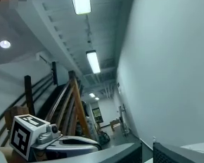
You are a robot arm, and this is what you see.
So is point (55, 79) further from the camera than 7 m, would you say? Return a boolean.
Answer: False
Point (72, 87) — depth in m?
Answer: 2.66
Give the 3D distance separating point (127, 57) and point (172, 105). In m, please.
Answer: 1.23
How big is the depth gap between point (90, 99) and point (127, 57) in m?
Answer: 2.86
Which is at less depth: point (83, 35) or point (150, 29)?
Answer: point (150, 29)
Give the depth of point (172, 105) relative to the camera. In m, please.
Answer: 0.74
